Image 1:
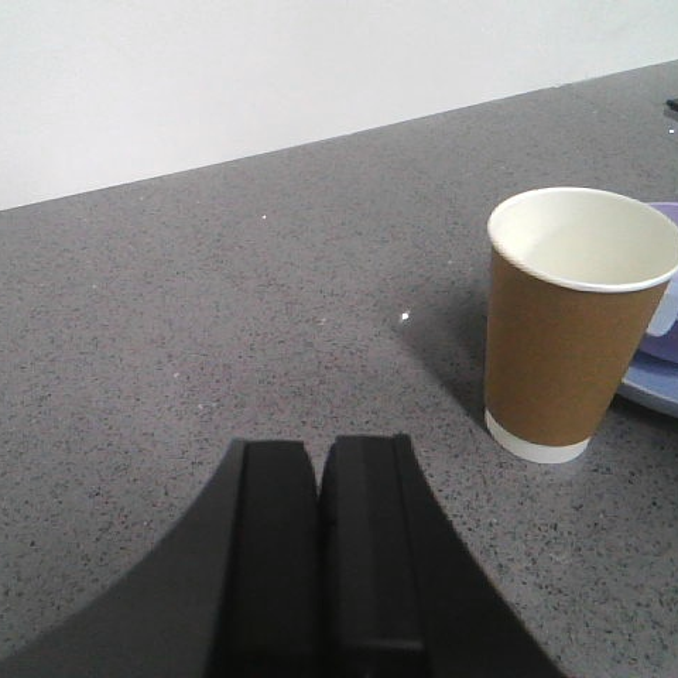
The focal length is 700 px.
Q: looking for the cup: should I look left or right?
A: Right
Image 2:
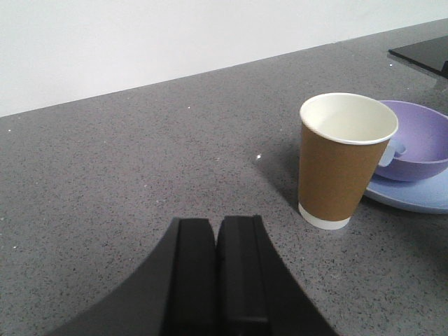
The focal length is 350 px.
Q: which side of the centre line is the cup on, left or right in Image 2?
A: Right
